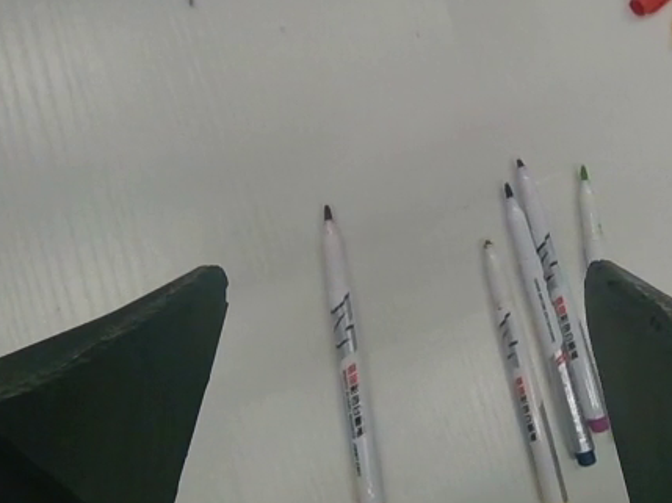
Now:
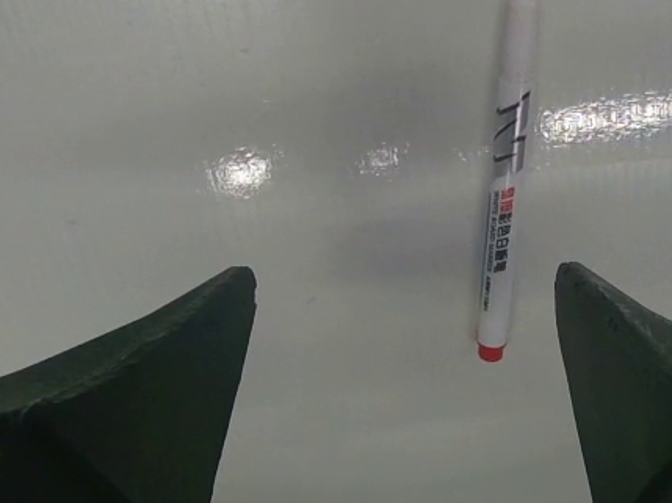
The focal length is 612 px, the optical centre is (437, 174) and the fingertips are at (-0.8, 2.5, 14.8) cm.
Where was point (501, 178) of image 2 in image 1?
[344, 359]
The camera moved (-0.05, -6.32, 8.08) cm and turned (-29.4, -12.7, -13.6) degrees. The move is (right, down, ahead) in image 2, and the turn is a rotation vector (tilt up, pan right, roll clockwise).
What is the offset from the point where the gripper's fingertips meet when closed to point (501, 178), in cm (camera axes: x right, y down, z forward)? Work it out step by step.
Same point in image 1: (344, 359)
Lens distortion: small
Corrected for the turn = (344, 359) rotated by (29.4, 12.7, 13.6) degrees = (480, 29)
Shift in y = 29 - 178 = -149 px
Pixels from centre = 29 - 174 = -145 px
Depth = (focal length * move down - pixels from centre * move ahead) / shift = (612 * (-6.32) - (-145) * 8.08) / (-149) = (-3867.84 - (-1171.6)) / (-149) = -2696.24 / (-149) = 18.1 cm
Right of the camera = (x - centre x) * depth / focal length = (501 - 437) * 18.1 / 612 = 1.9 cm
Down from the camera = (y - centre y) * depth / focal length = (178 - 174) * 18.1 / 612 = 0.1 cm
Offset = (right, down, depth) - fingertips = (1.9, 0.1, 18.1) - (-0.8, 2.5, 14.8) = (2.7, -2.4, 3.3) cm
Between the fingers? no
